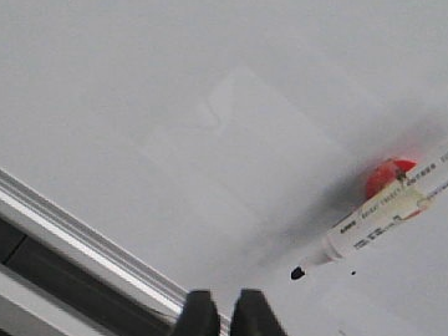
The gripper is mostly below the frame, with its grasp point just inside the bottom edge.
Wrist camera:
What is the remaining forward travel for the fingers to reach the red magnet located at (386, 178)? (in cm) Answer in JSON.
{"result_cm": 14.4}
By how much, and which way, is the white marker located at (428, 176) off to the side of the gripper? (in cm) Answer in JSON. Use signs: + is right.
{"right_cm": 8.3}
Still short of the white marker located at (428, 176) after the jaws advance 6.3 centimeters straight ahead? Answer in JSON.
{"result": true}
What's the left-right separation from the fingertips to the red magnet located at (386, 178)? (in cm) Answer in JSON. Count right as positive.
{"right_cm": 7.0}
